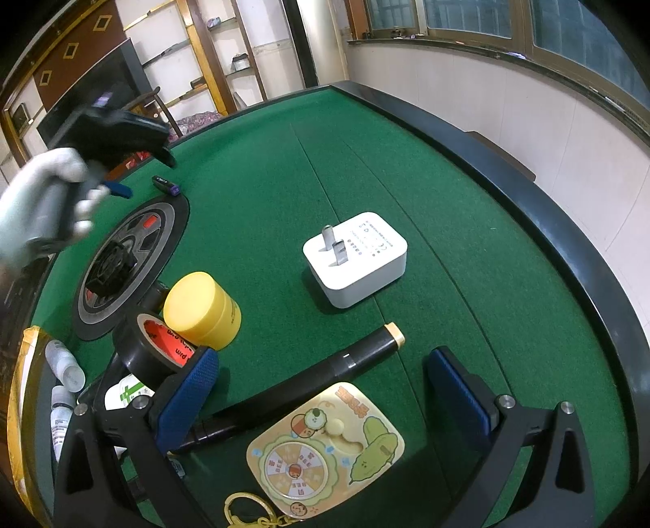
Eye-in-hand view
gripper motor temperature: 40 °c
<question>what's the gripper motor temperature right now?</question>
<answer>40 °c</answer>
<question>Find the real distance, not the image one, between the cartoon-printed card seen at 325,446 and the surface at 293,402. Give it in inches. A rough figure will do. Answer in JSON.</question>
<answer>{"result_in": 1}</answer>
<question>I'd like to know which is nearer the camera: the surface at 492,439 or the surface at 382,133. Answer in JSON.</question>
<answer>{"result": "surface at 492,439"}</answer>
<question>Which is nearer to the camera, would you say: the surface at 432,204 or the cartoon-printed card seen at 325,446? Answer in JSON.</question>
<answer>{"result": "cartoon-printed card seen at 325,446"}</answer>
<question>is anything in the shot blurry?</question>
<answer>yeah, the gloved hand and what it's holding</answer>
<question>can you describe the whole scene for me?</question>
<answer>a green-topped table with a dark raised rim holds a bunch of small items, including a white plug-in adapter, a yellow-lidded container, a roll of black tape, a black stick-like object and a cartoon-printed tag. black gripper jaws with blue pads reach in from the bottom, and a gloved hand holding a dark device comes in from the left. behind the table there are shelves, a dark screen and a pale wall with windows.</answer>
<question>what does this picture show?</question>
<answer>it's a wide-angle view of a robot gripper over a green table scattered with small everyday items, with a gloved hand off to the left.</answer>
